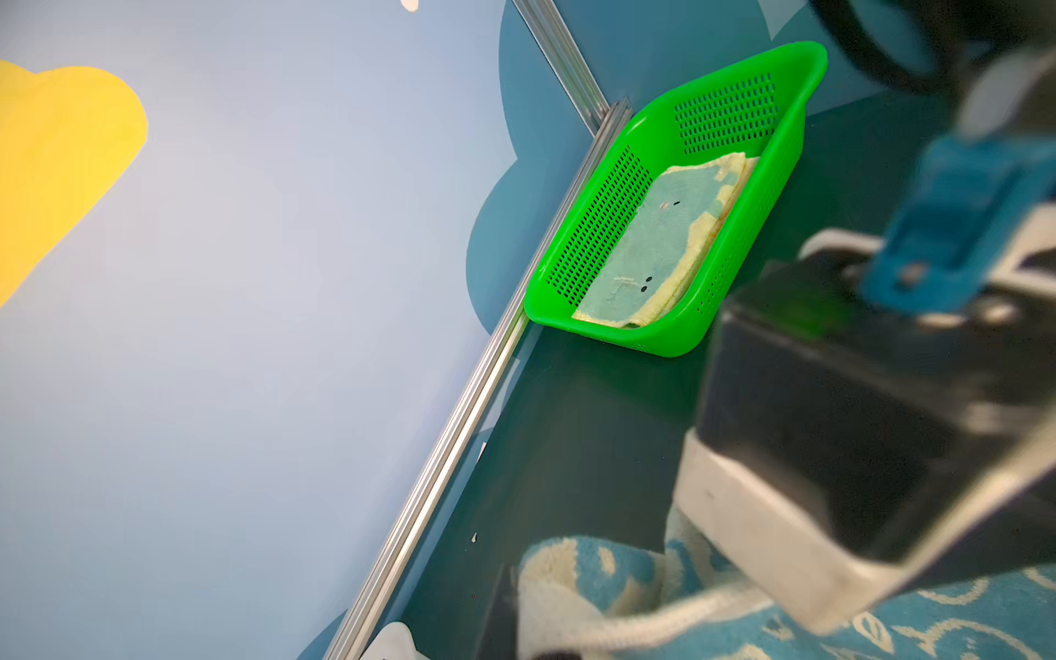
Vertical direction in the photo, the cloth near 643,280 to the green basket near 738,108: up.
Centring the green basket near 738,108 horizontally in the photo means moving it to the left.
